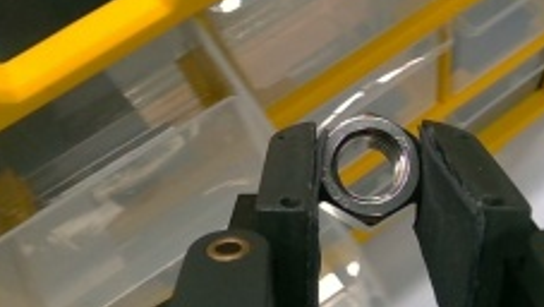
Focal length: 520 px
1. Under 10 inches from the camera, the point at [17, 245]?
yes
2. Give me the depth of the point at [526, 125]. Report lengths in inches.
approx. 16.7 inches
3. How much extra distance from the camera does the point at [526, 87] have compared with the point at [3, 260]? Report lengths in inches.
approx. 9.8 inches
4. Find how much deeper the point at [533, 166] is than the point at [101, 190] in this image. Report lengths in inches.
approx. 10.2 inches
